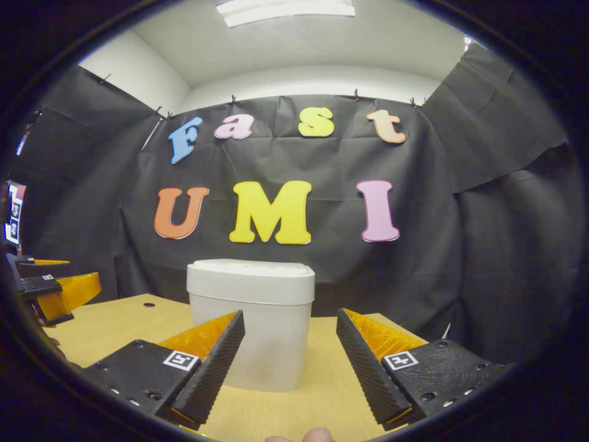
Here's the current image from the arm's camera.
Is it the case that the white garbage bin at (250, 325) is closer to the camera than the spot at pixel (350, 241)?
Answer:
Yes
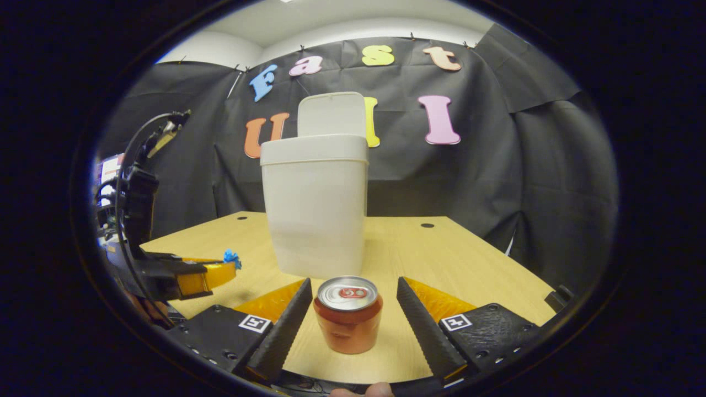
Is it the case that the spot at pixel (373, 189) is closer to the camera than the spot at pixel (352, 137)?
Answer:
No
